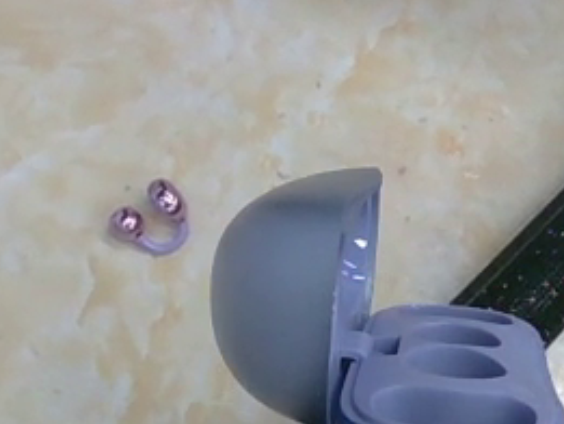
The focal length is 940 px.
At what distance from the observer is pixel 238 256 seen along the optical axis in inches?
4.29

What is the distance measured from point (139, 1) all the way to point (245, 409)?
0.611 ft

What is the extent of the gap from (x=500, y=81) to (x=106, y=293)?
194 mm

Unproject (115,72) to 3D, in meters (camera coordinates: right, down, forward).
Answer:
(-0.067, -0.056, 0.416)

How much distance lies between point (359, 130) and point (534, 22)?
104 mm

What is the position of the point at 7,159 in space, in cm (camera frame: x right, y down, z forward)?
(-10.6, -1.9, 39.7)

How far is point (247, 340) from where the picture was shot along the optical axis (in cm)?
10.7

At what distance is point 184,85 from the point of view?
0.415 meters

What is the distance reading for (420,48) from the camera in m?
0.427

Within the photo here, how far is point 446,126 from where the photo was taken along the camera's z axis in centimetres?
41.1

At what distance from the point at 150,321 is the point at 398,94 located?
146 mm

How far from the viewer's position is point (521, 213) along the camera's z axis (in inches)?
15.53

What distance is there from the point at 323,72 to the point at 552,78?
10.4 centimetres

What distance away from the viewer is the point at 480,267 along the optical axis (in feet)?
1.258

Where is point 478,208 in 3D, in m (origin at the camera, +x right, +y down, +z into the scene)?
(0.084, -0.002, 0.395)

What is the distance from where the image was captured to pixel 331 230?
10.8 cm

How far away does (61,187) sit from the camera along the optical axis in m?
0.393
